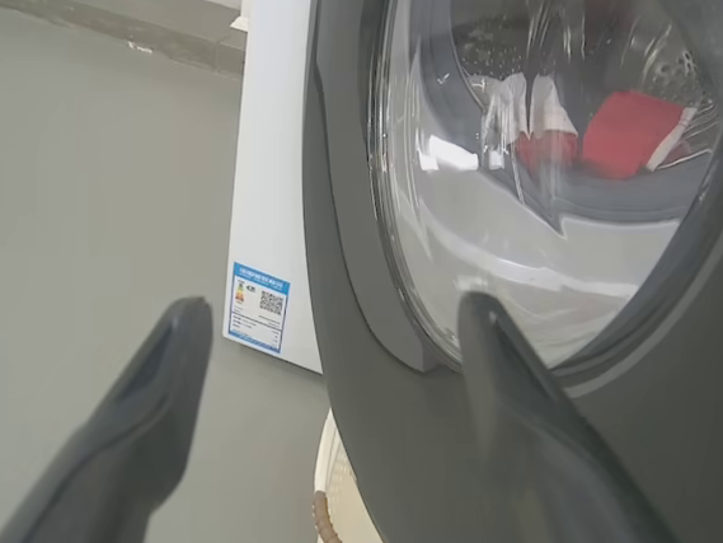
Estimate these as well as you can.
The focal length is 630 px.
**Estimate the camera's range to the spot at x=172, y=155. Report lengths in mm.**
1021

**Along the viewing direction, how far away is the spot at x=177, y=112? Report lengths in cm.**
113.0

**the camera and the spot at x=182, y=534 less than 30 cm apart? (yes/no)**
no

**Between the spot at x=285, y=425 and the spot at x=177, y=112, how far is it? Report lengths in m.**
0.696

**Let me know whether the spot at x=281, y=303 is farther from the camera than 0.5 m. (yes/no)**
yes

